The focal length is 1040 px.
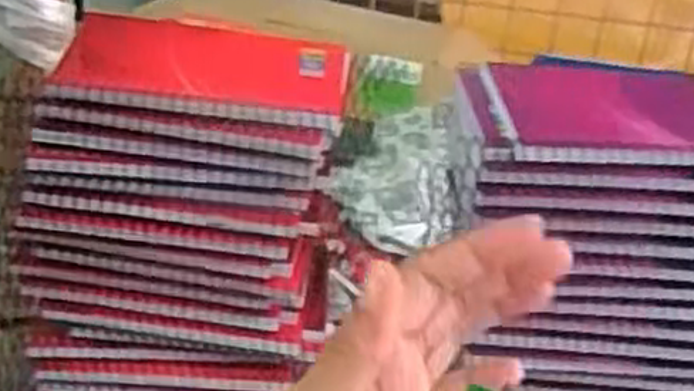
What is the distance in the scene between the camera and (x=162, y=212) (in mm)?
478

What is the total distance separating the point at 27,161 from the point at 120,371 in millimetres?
127

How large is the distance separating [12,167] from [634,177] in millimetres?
282

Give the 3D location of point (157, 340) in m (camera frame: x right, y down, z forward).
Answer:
(-0.096, 0.073, 0.521)

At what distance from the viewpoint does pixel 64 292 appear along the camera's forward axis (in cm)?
51.1

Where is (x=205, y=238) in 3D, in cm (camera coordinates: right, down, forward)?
(-6.7, 2.0, 48.6)

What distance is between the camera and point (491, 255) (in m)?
0.347

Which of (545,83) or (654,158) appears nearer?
(654,158)

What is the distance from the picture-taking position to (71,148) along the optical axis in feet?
1.519

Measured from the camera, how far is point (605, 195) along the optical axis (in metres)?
0.473

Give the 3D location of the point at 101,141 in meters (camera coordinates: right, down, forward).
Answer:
(-0.111, -0.024, 0.462)

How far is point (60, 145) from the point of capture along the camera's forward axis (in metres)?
0.464

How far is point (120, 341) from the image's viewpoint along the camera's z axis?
1.716ft

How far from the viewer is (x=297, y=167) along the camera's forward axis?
460 millimetres

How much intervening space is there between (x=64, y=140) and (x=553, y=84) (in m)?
0.238

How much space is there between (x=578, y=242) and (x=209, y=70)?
0.188 meters

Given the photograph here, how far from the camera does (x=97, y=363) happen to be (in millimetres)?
527

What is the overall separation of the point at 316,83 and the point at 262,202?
62mm

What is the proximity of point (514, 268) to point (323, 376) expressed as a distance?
0.086m
